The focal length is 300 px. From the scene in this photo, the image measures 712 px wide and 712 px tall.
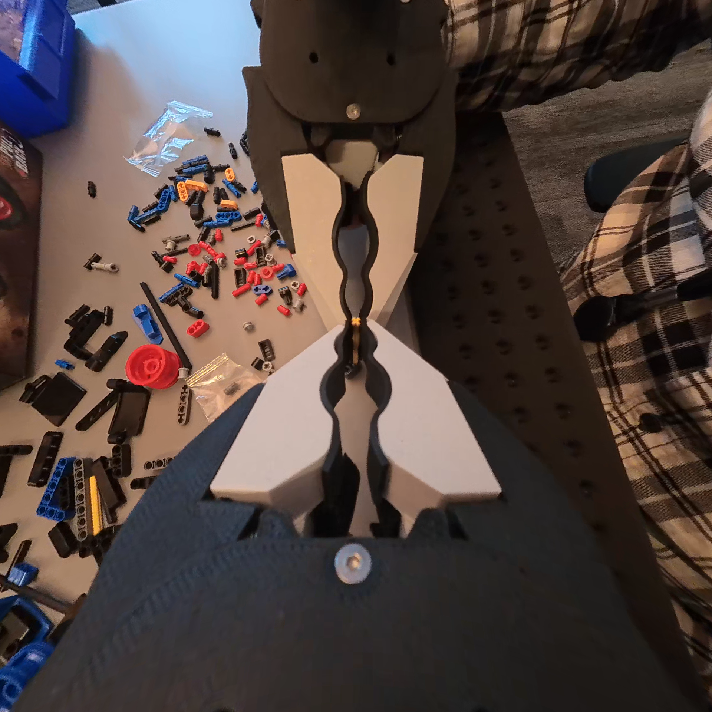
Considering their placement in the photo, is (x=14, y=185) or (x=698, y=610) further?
(x=14, y=185)

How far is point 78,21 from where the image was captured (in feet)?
1.26

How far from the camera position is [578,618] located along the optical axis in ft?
0.14

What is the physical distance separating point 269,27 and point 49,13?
0.43 m

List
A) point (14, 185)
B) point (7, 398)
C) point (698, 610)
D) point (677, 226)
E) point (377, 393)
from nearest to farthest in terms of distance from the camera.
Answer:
1. point (377, 393)
2. point (677, 226)
3. point (698, 610)
4. point (7, 398)
5. point (14, 185)

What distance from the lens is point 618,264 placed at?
7.54 inches

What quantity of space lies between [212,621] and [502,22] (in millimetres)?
297

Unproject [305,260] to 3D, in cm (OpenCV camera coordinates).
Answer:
(-2.4, -4.6, 14.3)

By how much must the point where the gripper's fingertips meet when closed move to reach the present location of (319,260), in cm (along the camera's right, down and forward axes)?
(-1.8, -3.0, -0.8)

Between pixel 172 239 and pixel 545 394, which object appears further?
pixel 172 239

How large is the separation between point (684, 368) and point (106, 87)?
58.3cm

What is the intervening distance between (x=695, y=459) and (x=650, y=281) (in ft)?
0.32

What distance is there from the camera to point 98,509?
0.681ft

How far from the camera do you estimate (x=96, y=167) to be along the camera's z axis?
30.7 cm

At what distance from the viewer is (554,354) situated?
186 millimetres

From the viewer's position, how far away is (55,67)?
311 millimetres

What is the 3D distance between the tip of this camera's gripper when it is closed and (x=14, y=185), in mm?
371

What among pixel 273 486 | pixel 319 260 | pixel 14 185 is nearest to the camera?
pixel 273 486

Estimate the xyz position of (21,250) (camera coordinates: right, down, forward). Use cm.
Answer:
(-29.9, -9.4, 26.7)

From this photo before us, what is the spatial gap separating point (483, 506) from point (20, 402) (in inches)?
13.69

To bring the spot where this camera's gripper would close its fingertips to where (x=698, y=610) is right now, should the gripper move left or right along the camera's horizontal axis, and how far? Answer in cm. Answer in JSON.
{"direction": "right", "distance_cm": 23.1}

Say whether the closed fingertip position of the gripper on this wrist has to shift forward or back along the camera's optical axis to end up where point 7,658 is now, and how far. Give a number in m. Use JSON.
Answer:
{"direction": "forward", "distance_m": 0.031}

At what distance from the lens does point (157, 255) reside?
0.26m

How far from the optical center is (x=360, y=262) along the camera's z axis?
0.793 feet

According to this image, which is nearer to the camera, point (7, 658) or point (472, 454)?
point (472, 454)

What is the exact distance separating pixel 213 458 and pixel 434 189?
0.14 metres

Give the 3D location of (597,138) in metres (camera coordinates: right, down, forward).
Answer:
(0.878, -0.791, 1.084)
